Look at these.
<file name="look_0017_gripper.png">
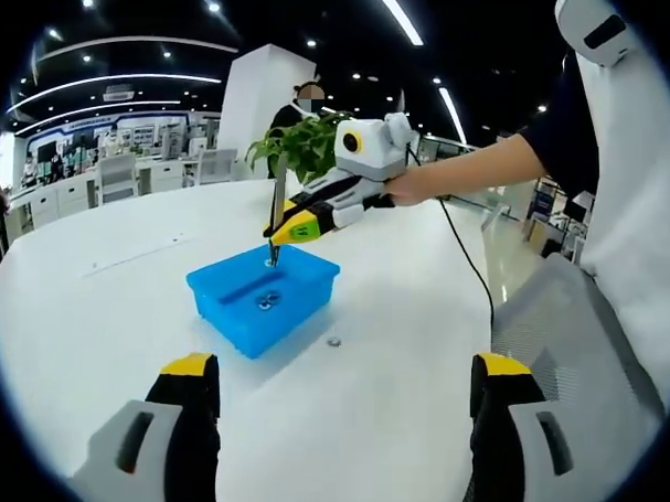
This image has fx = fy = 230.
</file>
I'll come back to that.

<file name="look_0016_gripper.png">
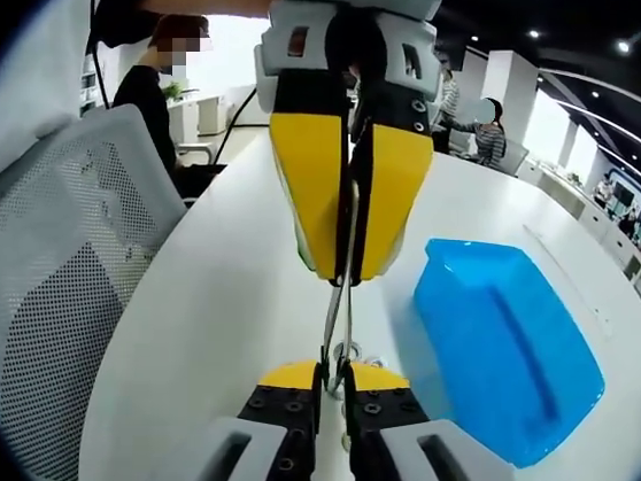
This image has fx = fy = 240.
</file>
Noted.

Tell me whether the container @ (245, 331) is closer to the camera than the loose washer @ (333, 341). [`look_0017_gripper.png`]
Yes.
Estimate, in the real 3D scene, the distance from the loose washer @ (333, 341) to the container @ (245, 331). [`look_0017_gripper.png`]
Measured point to point, the loose washer @ (333, 341) and the container @ (245, 331) are 10.8 cm apart.
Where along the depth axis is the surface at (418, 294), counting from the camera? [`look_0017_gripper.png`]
The depth of the surface at (418, 294) is 37.5 cm.
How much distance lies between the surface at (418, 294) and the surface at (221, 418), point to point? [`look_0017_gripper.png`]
From the surface at (418, 294) to the surface at (221, 418) it is 34.3 cm.
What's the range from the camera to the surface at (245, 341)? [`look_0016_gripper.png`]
The distance from the camera to the surface at (245, 341) comes out to 14.4 cm.
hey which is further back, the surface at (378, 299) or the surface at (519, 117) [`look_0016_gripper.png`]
Between the surface at (378, 299) and the surface at (519, 117), the more distant from the lens is the surface at (519, 117).
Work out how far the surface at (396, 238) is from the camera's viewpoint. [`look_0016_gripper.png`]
The picture puts the surface at (396, 238) at a depth of 6.5 cm.
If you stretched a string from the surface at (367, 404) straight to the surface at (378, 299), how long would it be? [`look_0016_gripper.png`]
The surface at (367, 404) and the surface at (378, 299) are 12.3 cm apart.
